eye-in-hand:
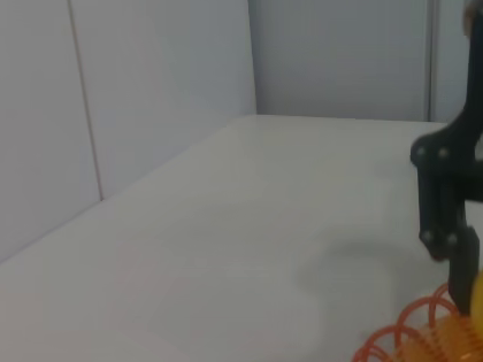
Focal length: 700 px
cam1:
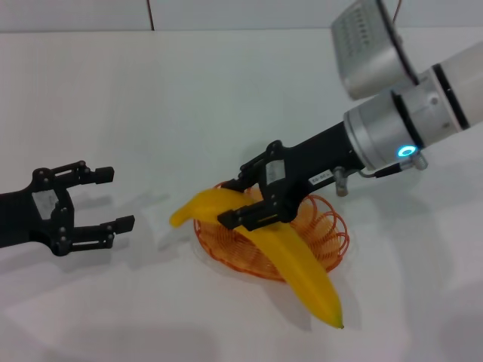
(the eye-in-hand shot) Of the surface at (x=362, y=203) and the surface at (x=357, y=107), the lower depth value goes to the surface at (x=362, y=203).
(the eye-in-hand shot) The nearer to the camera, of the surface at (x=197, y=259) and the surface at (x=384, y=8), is the surface at (x=197, y=259).
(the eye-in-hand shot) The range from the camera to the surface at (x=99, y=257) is 57.4 centimetres.
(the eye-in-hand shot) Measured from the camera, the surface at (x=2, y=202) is 57.1 centimetres away.
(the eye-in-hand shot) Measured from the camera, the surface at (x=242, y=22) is 89.3 centimetres away.
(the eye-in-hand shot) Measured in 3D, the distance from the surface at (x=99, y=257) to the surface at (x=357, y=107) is 44.7 centimetres.
